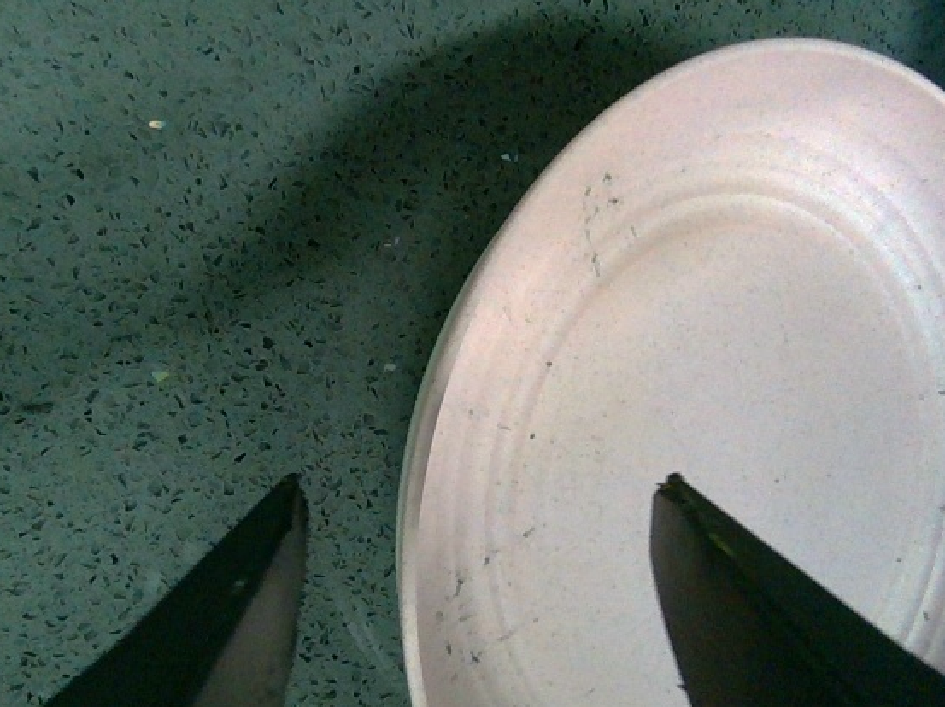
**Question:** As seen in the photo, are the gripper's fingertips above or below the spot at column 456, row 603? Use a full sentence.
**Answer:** The gripper's fingertips appear above the spot at column 456, row 603 in the photo.

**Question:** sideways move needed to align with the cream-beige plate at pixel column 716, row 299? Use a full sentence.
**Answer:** Measured sideways from the fingers, the position of the cream-beige plate is 0.075 meters to the right.

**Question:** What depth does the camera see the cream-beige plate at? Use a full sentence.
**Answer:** The camera is separated from the cream-beige plate by 0.187 meters.

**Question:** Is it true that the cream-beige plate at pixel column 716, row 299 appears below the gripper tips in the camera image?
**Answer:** No.

